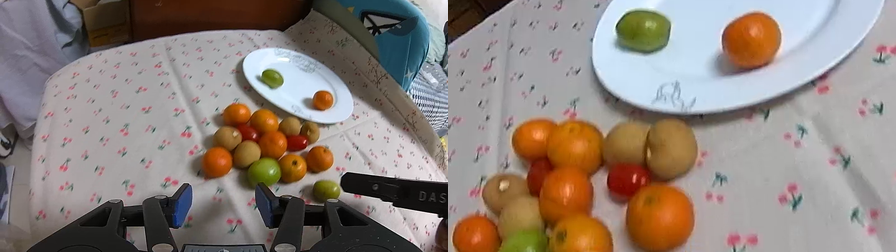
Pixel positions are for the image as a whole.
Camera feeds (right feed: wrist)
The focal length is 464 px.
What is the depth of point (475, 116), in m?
0.373
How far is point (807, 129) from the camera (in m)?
0.216
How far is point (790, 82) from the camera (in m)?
0.225
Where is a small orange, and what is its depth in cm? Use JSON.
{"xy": [750, 39], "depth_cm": 23.6}
